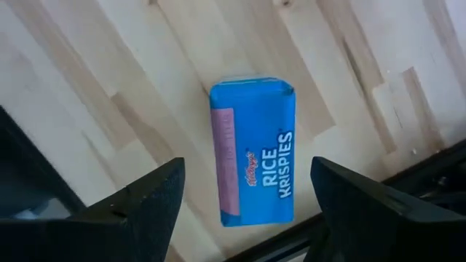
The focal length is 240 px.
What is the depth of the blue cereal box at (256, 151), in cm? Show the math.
Actual size ~ 3.8 cm
Opposite edges: (215, 154), (294, 149)
Apparent size = sqrt((294 - 215)**2 + (154 - 149)**2) = 79 px
Distance = focal length * actual size / apparent size = 240 * 3.8 / 79 = 11.5 cm
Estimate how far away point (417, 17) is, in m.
0.207
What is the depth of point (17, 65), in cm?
22.1
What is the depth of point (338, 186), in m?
0.085
